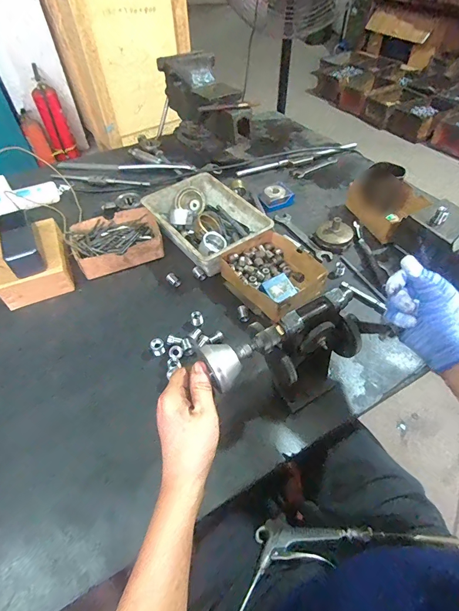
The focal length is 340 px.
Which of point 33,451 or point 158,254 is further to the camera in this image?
point 158,254

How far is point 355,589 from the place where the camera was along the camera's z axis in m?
0.434

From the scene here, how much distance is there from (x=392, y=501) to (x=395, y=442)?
622mm

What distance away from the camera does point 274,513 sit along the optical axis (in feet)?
1.756

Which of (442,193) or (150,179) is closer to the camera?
(150,179)

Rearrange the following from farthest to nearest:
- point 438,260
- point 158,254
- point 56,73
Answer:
point 56,73
point 158,254
point 438,260

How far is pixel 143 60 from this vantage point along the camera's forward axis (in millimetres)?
1825

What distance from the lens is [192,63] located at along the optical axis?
0.953 m

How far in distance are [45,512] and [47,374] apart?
19.6 centimetres

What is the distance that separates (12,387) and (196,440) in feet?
1.240

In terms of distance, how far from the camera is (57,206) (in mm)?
843

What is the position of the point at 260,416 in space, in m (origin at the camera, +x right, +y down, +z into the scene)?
(0.044, 0.159, 0.486)

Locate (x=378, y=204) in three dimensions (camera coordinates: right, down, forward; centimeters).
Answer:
(30.4, -20.6, 68.8)

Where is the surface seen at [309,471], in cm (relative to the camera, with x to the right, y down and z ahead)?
(13.4, 27.8, 56.5)

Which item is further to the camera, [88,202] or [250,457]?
[88,202]

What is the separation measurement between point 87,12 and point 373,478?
7.089 feet

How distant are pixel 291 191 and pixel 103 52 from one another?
1575 millimetres

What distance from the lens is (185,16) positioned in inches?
72.33

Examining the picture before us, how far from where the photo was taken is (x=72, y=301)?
63.0cm

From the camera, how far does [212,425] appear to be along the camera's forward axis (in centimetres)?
31.0

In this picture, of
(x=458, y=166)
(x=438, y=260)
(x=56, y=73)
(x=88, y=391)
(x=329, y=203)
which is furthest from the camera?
(x=458, y=166)

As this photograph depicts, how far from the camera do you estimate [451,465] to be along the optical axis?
38.74 inches

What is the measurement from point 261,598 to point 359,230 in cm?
67.2
